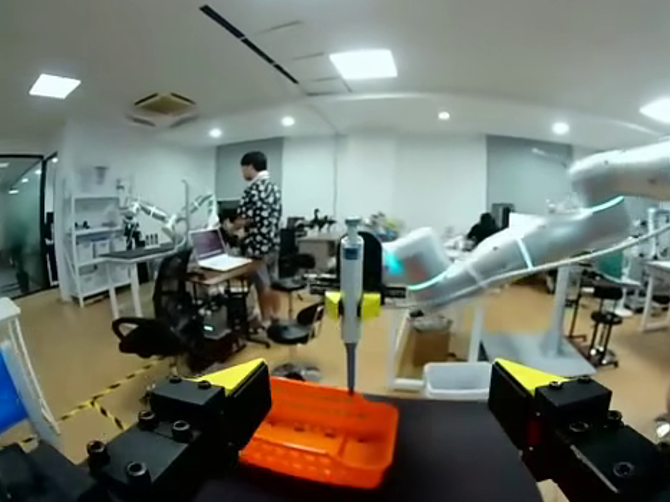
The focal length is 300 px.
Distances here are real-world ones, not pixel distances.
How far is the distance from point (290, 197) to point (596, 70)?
520.0cm

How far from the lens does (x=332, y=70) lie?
2.875m

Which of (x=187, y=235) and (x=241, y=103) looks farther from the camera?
(x=241, y=103)

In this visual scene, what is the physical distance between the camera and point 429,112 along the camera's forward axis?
377.6 centimetres

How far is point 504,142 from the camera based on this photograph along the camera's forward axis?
14.545 ft

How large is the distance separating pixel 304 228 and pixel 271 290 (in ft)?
6.846

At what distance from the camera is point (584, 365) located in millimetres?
1539

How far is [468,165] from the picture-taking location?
15.285ft

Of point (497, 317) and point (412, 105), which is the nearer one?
point (497, 317)

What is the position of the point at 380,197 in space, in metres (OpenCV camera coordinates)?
(0.759, -0.902, 5.007)

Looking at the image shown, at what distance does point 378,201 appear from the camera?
5.027 m

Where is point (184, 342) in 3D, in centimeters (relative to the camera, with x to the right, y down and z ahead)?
(-79.0, 45.9, 138.8)

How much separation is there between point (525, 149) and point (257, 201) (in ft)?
14.912

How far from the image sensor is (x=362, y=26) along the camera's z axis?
196.6cm

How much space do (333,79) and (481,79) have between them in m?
1.676

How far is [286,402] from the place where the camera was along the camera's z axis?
48.9 centimetres

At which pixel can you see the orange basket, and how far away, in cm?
(327, 433), 46.2 cm

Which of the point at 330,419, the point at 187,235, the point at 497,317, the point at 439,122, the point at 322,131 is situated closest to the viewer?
the point at 330,419
